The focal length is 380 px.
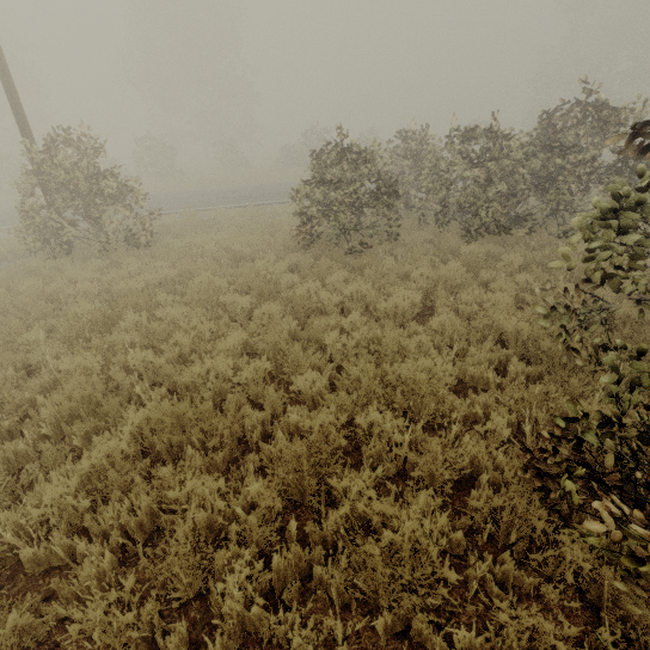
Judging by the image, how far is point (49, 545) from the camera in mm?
3315

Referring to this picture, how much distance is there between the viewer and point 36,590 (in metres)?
3.23

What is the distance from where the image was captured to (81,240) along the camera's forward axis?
11.4 m

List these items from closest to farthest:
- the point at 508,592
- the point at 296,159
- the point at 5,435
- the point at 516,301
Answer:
the point at 508,592, the point at 5,435, the point at 516,301, the point at 296,159

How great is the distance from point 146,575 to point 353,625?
1770 millimetres

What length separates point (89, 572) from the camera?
3.02 metres

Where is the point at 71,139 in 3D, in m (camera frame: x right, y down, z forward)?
(-6.86, -5.04, 10.06)

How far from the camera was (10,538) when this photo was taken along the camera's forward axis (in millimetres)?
3256

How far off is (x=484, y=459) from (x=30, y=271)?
38.5ft

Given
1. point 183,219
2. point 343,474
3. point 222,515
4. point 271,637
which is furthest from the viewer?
point 183,219

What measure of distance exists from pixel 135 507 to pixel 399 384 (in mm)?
3098

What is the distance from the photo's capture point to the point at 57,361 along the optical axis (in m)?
5.63

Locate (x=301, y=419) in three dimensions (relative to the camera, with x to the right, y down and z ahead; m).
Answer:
(-0.28, 1.14, 4.64)

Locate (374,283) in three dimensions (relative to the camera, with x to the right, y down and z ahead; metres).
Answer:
(1.03, -0.87, 7.95)

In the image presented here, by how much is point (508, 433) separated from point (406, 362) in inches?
56.1

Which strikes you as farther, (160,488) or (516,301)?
(516,301)

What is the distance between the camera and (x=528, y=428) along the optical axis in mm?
4138

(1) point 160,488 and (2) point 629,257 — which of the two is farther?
(2) point 629,257

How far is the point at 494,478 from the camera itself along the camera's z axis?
12.5 ft

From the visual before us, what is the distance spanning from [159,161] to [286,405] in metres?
29.2

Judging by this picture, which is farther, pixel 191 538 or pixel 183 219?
pixel 183 219

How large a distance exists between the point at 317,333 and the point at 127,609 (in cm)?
391

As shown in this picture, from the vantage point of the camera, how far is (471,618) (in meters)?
2.96
